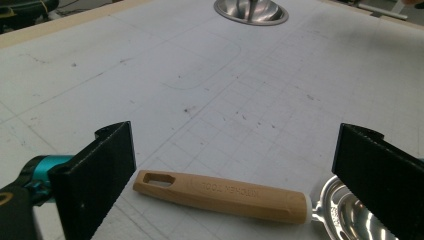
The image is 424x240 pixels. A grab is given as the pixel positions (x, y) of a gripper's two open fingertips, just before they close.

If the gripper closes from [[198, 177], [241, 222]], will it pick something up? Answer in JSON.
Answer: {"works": false, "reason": "too_narrow"}

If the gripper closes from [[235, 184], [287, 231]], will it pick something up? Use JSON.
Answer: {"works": false, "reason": "too_narrow"}

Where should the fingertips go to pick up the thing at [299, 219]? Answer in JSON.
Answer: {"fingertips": [[214, 230], [222, 172]]}

